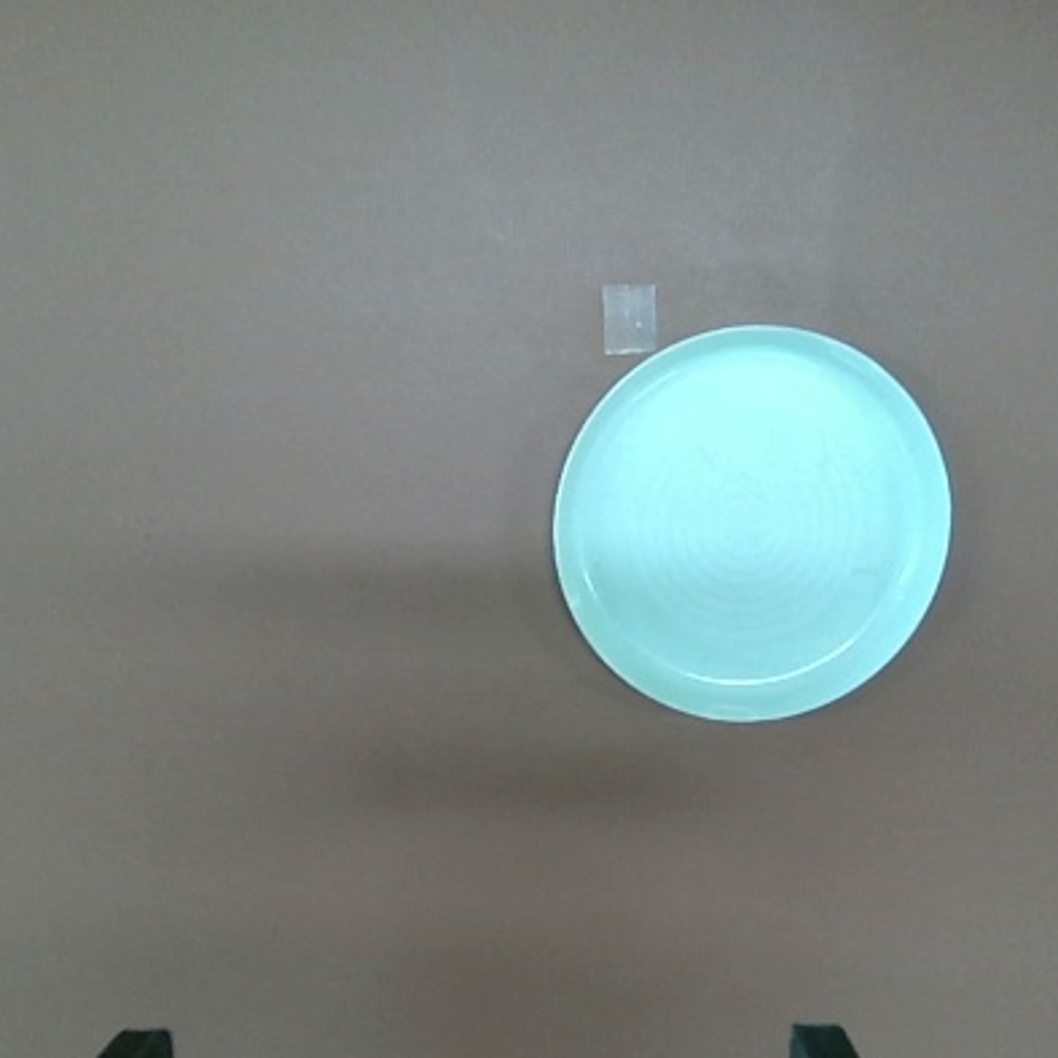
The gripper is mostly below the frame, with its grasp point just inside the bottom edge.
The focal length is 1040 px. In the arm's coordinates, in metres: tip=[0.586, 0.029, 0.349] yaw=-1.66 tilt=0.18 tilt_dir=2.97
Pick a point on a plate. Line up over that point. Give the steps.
Plate: at (750, 522)
Where the gripper would land: (537, 587)
Error right in the picture ~ 0.103 m
Error up in the picture ~ 0.030 m
Picture right, in the arm's axes = (cos(yaw), sin(yaw)) = (cos(-1.66), sin(-1.66)) = (-0.089, -0.996)
Picture up, in the arm's axes = (-sin(yaw), cos(yaw)) = (0.996, -0.089)
Move = error right * picture right + error up * picture up = 0.103 * (-0.089, -0.996) + 0.030 * (0.996, -0.089) = (0.021, -0.105) m
Target = tip + move = (0.586, 0.029) + (0.021, -0.105) = (0.607, -0.076) m
Distance to move = sqrt(0.021**2 + (-0.105)**2) = 0.107 m
Already lined up (within 0.02 m)? 0.107 >= 0.02, so no
